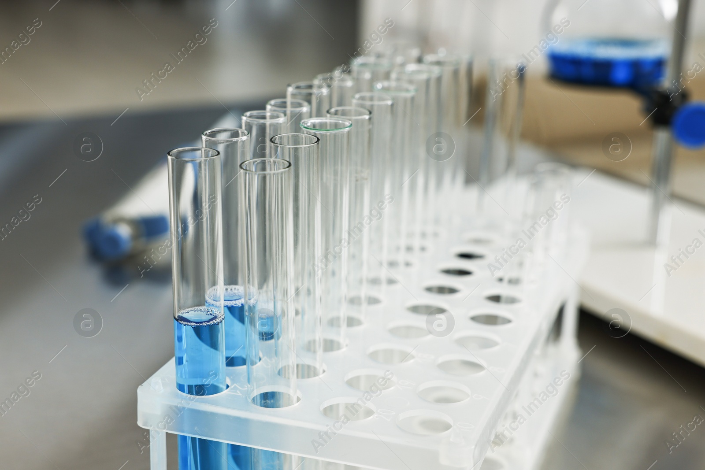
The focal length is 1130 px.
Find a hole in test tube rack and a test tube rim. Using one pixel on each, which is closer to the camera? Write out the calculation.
Hole in test tube rack: pixel (443, 392), depth ≈ 43.1 cm
Test tube rim: pixel (192, 149), depth ≈ 33.3 cm
Comparison: 33.3 < 43.1
Closer: test tube rim
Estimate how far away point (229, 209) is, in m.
0.359
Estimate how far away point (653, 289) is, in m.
0.496
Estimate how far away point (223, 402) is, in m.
0.342
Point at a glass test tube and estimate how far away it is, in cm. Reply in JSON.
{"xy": [269, 281], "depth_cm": 33.8}
